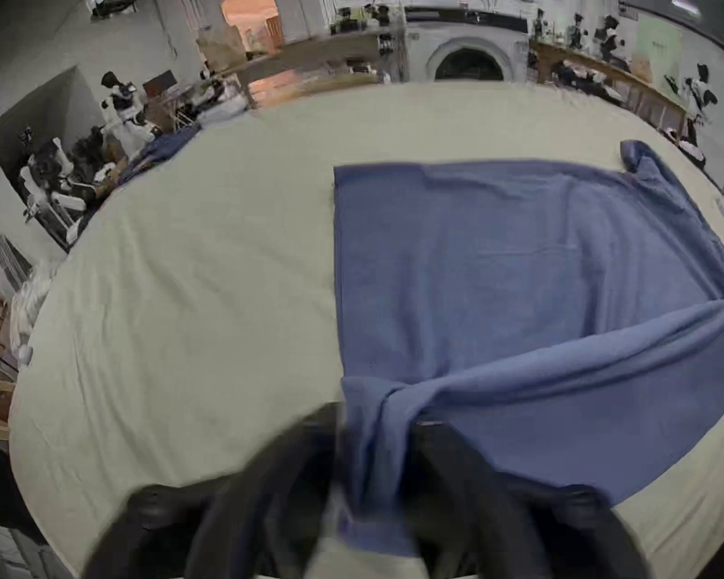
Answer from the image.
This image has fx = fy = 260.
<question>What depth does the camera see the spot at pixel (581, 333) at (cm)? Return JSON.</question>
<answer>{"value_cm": 14.3}</answer>
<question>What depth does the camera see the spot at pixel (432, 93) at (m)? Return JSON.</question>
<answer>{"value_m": 0.488}</answer>
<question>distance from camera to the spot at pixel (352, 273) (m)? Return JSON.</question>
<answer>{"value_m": 0.201}</answer>
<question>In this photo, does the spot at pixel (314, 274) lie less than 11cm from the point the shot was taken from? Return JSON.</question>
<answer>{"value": false}</answer>
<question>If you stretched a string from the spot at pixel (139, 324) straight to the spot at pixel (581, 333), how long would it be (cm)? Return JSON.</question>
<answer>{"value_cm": 40.6}</answer>
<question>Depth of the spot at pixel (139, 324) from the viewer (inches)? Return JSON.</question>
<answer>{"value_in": 8.4}</answer>
